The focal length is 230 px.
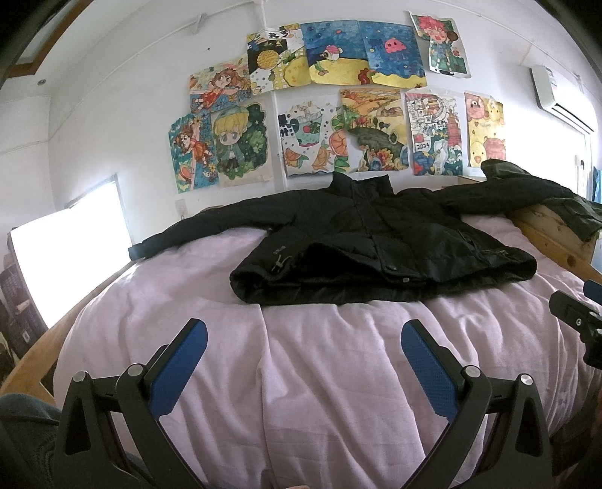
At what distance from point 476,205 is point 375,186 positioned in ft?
1.286

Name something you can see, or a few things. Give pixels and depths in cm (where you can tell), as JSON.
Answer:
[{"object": "black padded jacket", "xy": [376, 241], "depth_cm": 34.2}, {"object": "bright window", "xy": [72, 248]}, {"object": "pink bed cover", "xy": [301, 357], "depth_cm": 18.7}]

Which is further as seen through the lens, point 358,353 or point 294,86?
point 294,86

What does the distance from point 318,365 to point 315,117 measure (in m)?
0.942

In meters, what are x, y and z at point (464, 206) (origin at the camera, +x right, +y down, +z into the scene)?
(0.491, -0.137, 0.564)

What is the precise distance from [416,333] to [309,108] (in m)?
0.983

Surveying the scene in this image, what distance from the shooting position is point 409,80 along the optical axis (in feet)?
2.326

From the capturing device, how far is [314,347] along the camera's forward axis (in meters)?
0.196

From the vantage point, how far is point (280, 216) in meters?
0.632

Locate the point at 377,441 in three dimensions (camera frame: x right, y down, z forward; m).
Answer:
(0.050, 0.128, 0.109)

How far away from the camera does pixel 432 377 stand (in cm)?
7.1

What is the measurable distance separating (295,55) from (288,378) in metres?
1.110

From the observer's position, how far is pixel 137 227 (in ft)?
3.865

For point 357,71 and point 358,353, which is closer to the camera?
point 358,353

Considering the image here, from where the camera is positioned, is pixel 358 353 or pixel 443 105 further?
pixel 443 105

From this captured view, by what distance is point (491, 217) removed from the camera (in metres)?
0.493

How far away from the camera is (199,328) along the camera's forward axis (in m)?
0.103

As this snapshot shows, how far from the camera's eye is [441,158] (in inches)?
33.19
